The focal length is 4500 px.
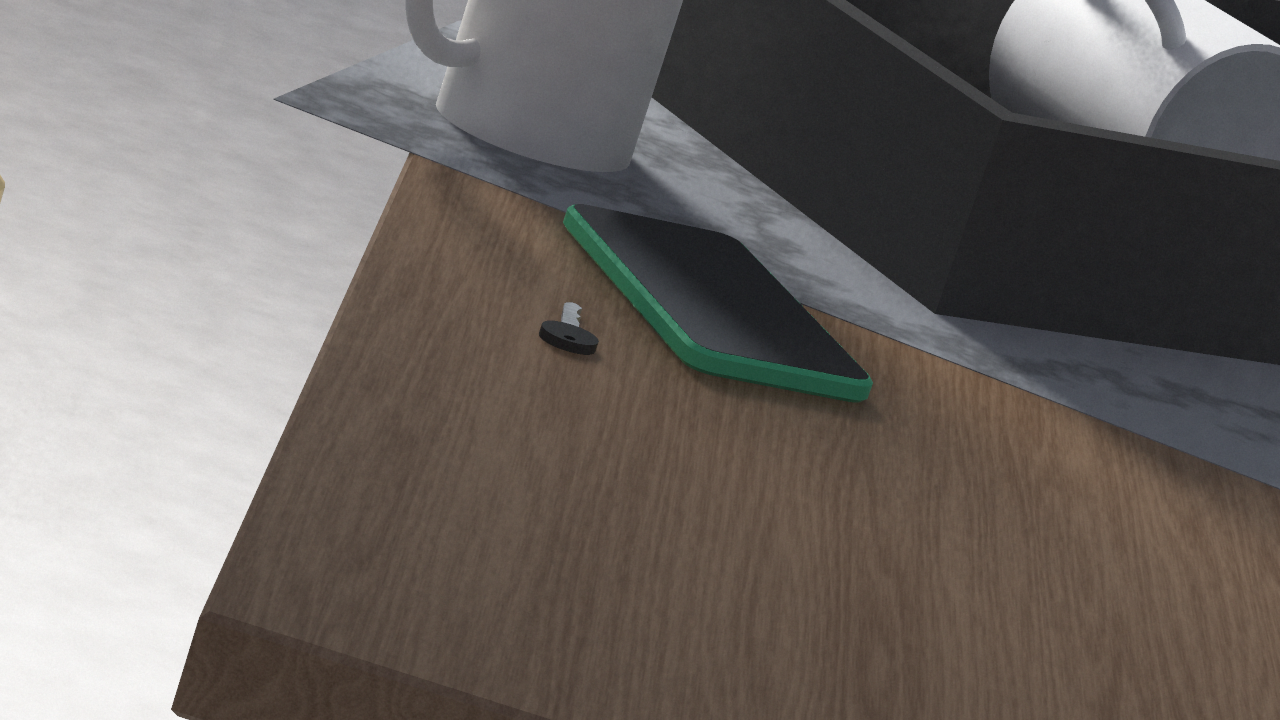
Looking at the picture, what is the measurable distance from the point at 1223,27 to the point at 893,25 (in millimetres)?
168

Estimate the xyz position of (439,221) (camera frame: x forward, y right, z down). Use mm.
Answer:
(1527, -68, -47)

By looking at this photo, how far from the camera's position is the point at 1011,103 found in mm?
1866

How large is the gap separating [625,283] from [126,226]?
295.1 cm

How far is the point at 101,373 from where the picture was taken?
156.64 inches

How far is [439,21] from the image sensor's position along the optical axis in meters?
5.639

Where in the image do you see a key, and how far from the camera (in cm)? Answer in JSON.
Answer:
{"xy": [569, 332], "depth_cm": 143.9}

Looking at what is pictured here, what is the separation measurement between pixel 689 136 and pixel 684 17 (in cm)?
5.6

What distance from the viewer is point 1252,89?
1860 millimetres

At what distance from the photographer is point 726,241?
5.199ft

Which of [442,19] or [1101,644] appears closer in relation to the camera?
[1101,644]

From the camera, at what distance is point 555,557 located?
124.5cm

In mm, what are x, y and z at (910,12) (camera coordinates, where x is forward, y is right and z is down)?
(1914, 115, -148)

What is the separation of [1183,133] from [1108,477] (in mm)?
432

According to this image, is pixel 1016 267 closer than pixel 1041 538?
No

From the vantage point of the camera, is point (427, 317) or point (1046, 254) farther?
point (1046, 254)

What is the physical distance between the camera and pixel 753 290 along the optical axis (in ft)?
5.036

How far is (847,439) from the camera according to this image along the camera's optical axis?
1.436 metres
